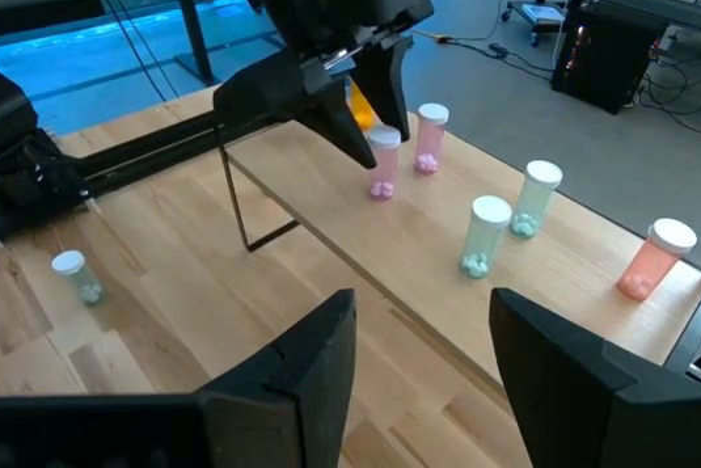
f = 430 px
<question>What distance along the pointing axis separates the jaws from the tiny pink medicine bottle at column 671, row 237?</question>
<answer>16.1 cm.</answer>
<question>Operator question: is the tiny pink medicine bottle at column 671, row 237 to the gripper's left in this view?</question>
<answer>No.</answer>
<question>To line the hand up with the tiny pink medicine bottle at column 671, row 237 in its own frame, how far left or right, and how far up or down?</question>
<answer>17.3 cm to the right, 4.5 cm down.</answer>
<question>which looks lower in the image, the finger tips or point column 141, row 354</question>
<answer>Point column 141, row 354.</answer>
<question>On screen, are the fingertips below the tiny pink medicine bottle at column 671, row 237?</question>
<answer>Yes.</answer>
